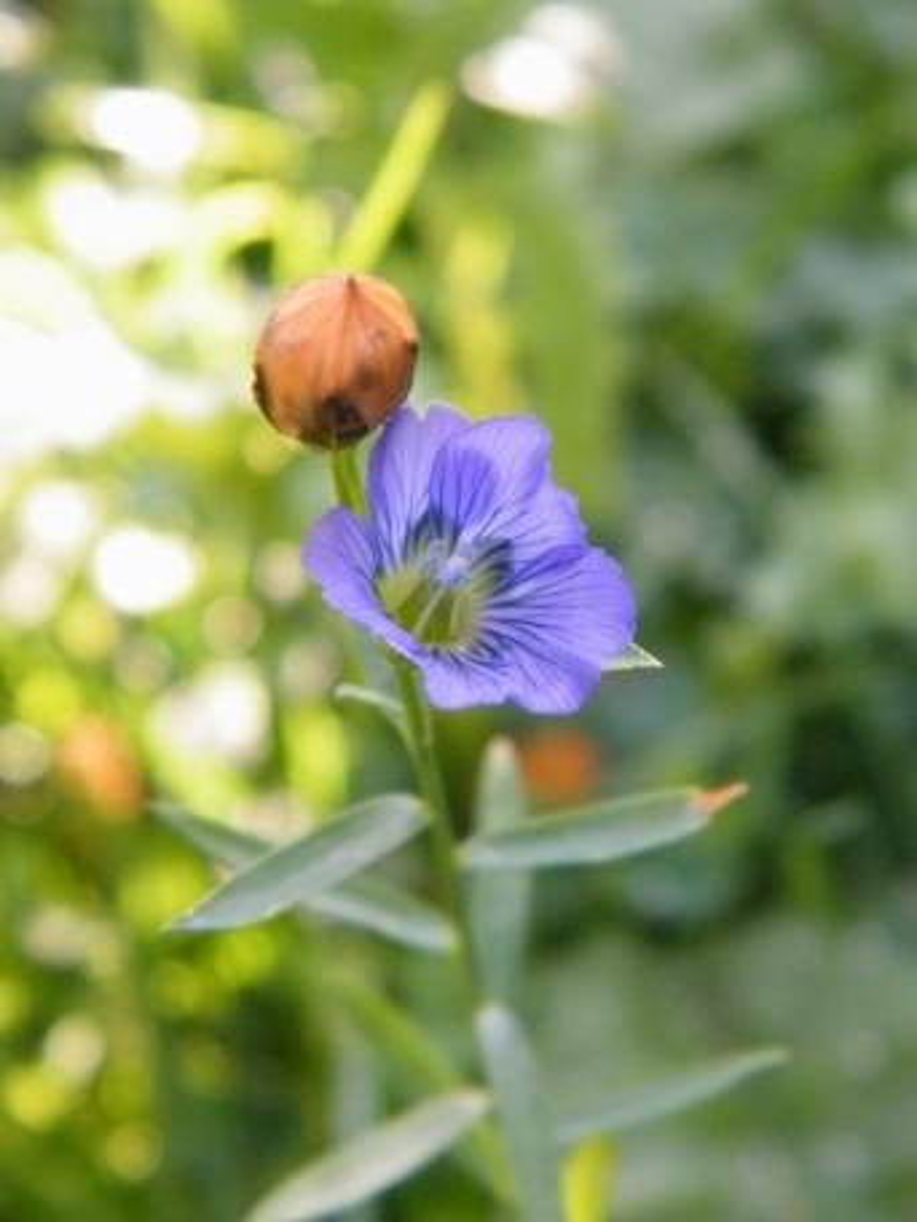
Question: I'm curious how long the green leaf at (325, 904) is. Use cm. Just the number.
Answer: 1.4

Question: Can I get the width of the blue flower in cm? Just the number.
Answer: 1.3

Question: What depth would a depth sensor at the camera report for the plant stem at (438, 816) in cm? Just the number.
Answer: 15.9

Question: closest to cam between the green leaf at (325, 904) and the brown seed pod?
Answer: brown seed pod

